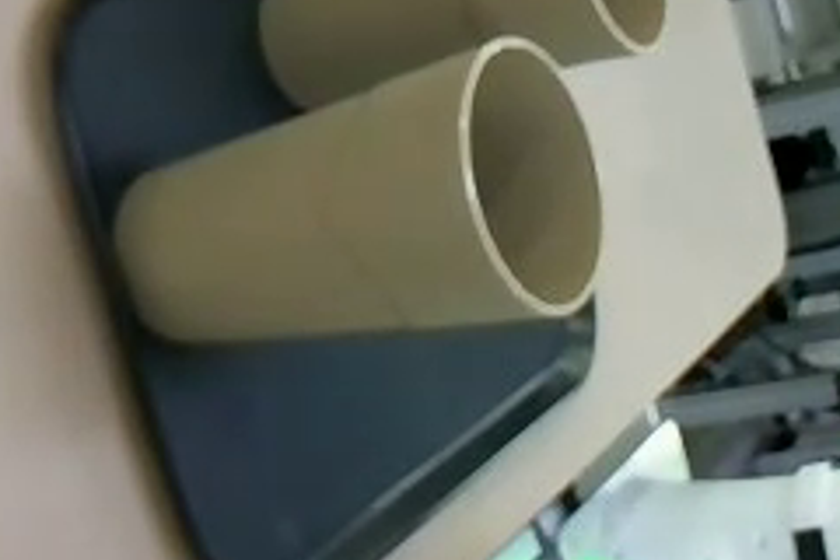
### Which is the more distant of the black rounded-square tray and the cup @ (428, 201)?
black rounded-square tray

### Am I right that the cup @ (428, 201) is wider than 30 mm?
yes

